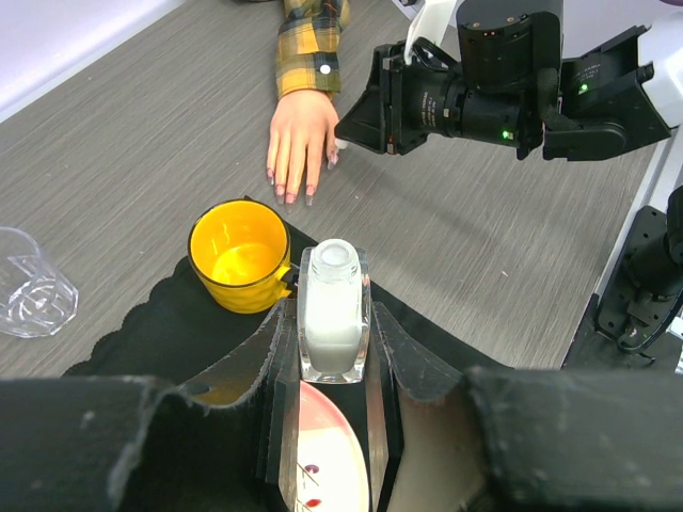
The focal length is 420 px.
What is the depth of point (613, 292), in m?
0.467
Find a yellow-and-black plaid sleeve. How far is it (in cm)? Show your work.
Position in the image: (306, 64)
Opposite edges: (278, 48), (336, 48)
Size in the image = 336 - 278 = 58 px
Physical size ~ 7.8 cm
Depth = focal length * physical size / size in the image = 420 * 7.8 / 58 = 56.5 cm
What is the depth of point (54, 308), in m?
0.390
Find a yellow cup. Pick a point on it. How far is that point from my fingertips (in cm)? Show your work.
Where the fingertips would meet: at (333, 309), depth ~ 14.9 cm
Yellow cup: at (238, 244), depth ~ 44.2 cm
Ahead = object depth - fingertip depth = 44.2 - 14.9 = 29.3 cm
Right of the fingertips ~ -10.6 cm
Down from the fingertips ~ -3.2 cm
Straight-line distance = sqrt(ahead**2 + right**2 + down**2) = sqrt(29.3**2 + (-10.6)**2 + (-3.2)**2) = 31.3 cm
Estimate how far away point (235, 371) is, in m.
0.085
